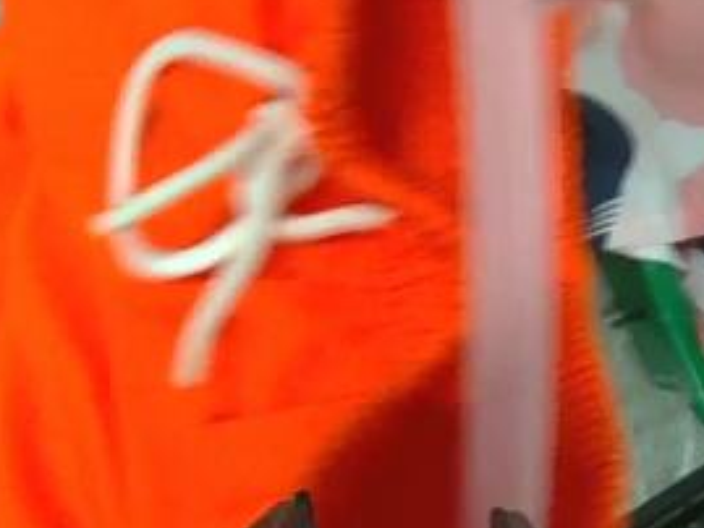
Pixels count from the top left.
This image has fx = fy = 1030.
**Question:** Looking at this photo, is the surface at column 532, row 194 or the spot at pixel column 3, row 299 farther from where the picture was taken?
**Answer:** spot at pixel column 3, row 299

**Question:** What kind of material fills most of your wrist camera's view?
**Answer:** Bright orange fabric fills most of the view.

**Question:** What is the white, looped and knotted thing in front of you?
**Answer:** A drawstring tied in a knot

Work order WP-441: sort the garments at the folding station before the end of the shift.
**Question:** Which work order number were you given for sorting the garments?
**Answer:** WP-441

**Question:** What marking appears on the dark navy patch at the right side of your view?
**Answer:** Stripes

